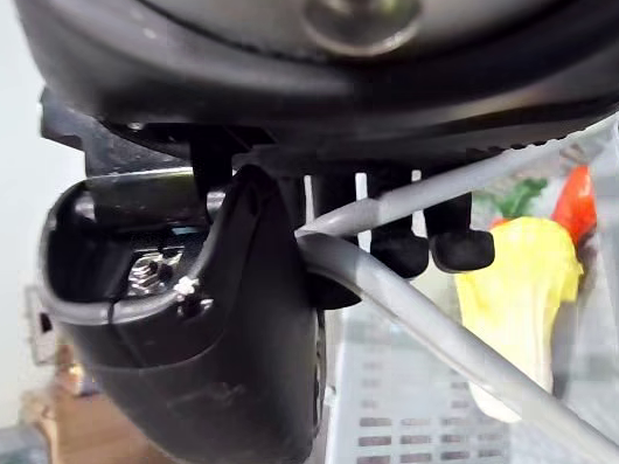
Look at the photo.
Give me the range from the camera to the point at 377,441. 29.4cm
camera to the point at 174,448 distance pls 7.2cm
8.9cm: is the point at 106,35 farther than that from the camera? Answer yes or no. no
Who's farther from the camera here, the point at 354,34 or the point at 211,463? the point at 211,463
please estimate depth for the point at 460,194 10.7cm
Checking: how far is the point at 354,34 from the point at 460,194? 7.4cm
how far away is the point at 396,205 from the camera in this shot 9.9cm
